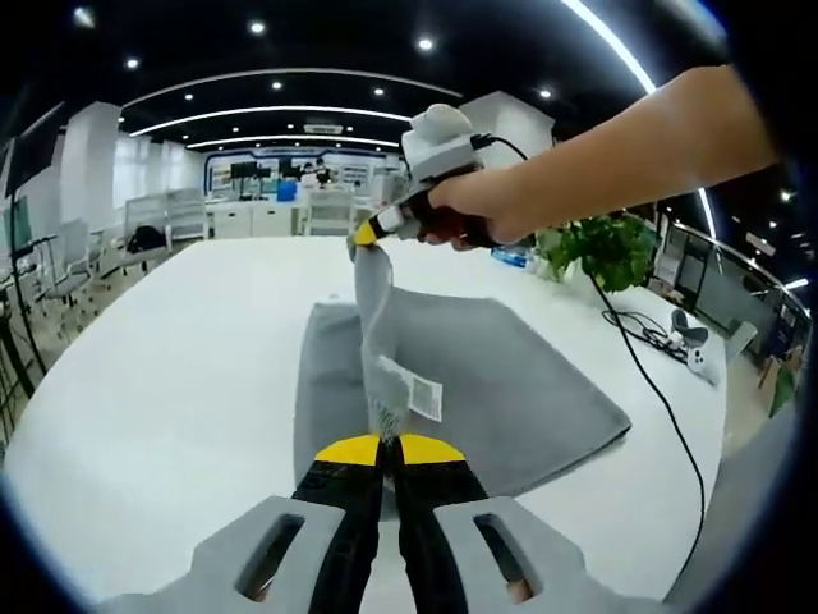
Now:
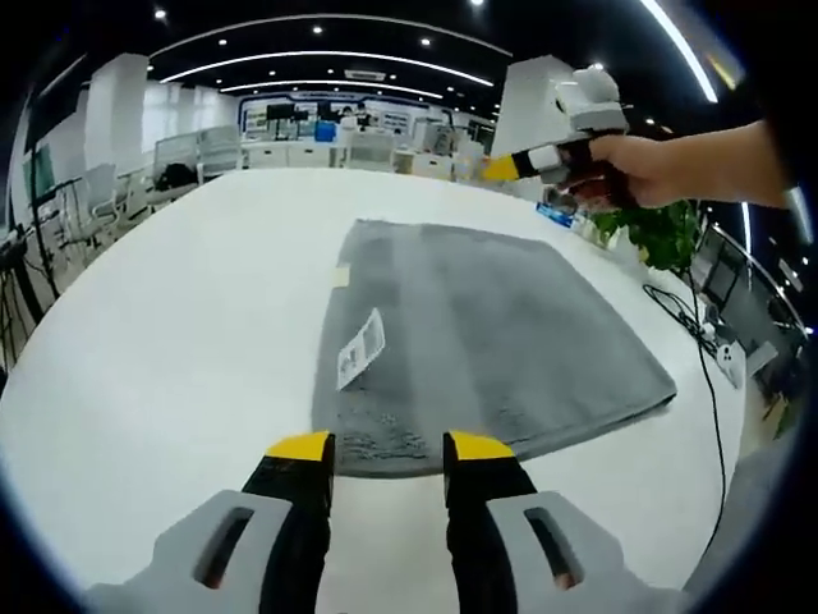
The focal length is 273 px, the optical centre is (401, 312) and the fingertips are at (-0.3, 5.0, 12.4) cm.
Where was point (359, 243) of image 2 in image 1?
[316, 327]
